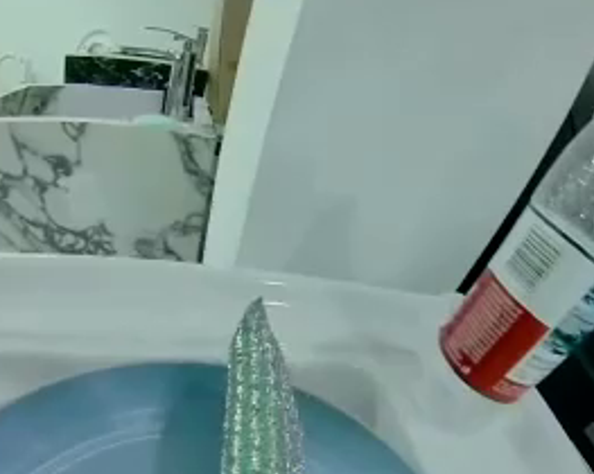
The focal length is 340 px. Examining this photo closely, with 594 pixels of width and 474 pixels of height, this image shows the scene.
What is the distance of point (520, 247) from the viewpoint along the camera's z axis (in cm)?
15.5

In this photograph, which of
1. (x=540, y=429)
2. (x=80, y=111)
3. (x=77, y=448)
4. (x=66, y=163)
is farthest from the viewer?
(x=80, y=111)

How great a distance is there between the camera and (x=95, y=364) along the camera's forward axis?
0.149 metres

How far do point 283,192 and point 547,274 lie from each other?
0.584 ft

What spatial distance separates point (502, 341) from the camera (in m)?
0.154

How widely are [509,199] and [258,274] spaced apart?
249 mm

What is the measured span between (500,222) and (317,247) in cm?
18.6

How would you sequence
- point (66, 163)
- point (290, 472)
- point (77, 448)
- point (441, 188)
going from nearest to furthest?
point (290, 472), point (77, 448), point (441, 188), point (66, 163)

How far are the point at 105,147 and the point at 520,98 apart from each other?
1.618ft

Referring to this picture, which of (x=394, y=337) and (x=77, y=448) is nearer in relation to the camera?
(x=77, y=448)

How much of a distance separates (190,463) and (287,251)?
0.190 m

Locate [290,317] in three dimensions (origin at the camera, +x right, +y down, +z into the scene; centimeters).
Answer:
(-0.4, 5.0, 21.5)

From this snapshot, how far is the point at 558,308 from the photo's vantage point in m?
0.136

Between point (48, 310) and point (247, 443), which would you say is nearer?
point (247, 443)

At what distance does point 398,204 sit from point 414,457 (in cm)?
19.8

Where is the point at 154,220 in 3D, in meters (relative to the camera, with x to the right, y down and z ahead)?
(-0.230, -0.037, 0.553)

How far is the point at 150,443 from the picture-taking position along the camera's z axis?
0.125 metres

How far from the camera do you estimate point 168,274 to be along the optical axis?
207mm

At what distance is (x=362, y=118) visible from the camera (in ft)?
0.824

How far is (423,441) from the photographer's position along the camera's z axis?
16.8cm

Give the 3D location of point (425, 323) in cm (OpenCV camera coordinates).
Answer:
(10.0, 6.1, 25.2)

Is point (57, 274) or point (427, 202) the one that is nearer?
point (57, 274)

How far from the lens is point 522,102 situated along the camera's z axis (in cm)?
27.0
